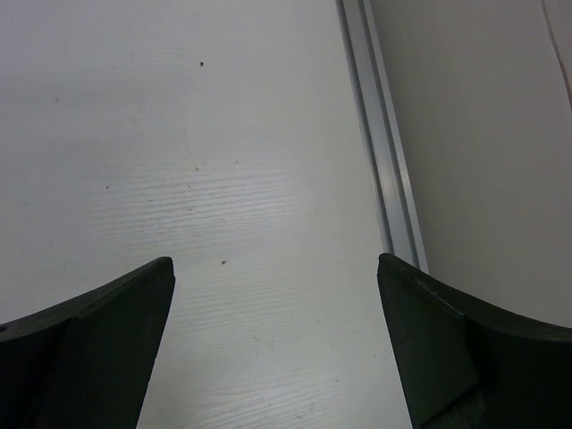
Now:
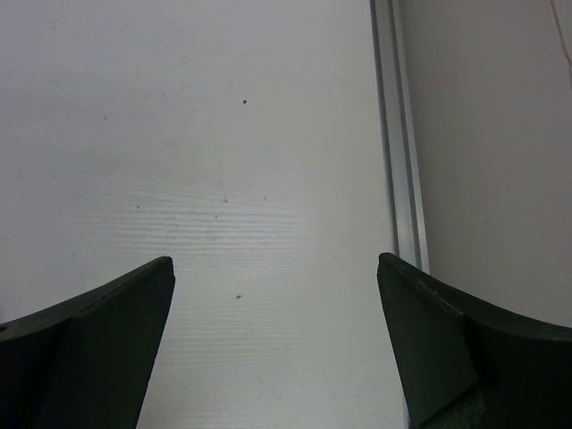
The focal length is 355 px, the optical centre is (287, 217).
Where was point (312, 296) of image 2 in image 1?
[298, 252]
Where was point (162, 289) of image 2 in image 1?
on the gripper
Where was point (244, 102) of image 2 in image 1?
[201, 64]
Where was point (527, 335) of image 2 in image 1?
on the gripper
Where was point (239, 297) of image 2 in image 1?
[223, 262]
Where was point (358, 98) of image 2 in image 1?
[322, 44]
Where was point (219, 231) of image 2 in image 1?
[194, 201]
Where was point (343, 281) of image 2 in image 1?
[328, 234]
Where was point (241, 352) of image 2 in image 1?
[234, 315]
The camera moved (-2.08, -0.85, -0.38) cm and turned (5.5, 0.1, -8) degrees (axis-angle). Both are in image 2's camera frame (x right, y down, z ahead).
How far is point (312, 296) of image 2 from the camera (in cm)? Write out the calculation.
Same point in image 1: (298, 252)
Lens distortion: small
Corrected for the turn = (298, 252) rotated by (-5.5, -0.1, 8) degrees = (290, 288)
Disparity in x = 290 - 312 = -22 px
Pixels from centre = 290 - 287 = 3 px
Depth = (focal length × move right - pixels from centre × move ahead) / disparity = (355 × (-2.08) - 3 × (-0.38)) / (-22) = (-738.4 - (-1.14)) / (-22) = -737.26 / (-22) = 33.5 cm
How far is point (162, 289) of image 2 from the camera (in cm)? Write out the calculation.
Same point in image 1: it moves with the camera, so can't triangulate
Estimated depth ≈ 13.4 cm
